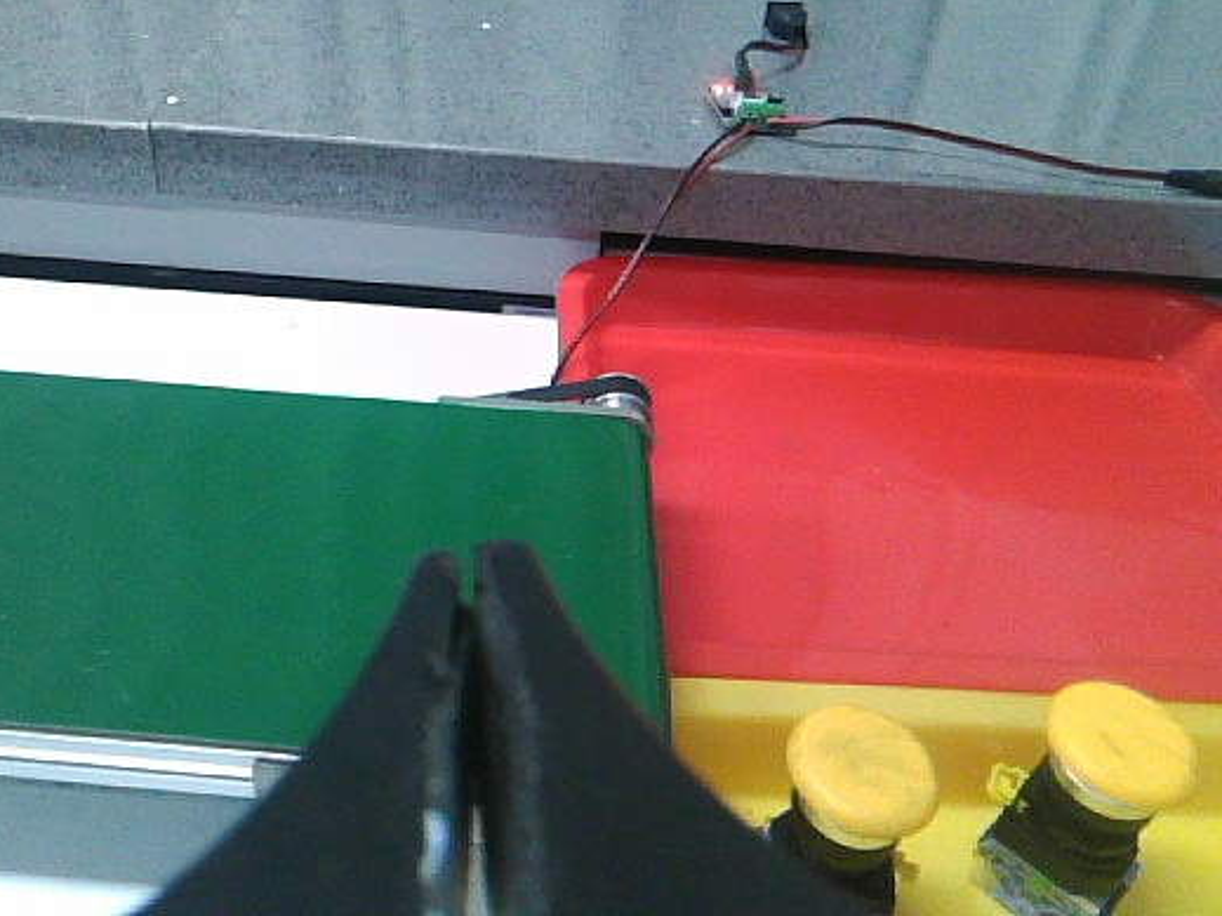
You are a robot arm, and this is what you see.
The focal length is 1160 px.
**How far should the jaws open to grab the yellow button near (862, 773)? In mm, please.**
37 mm

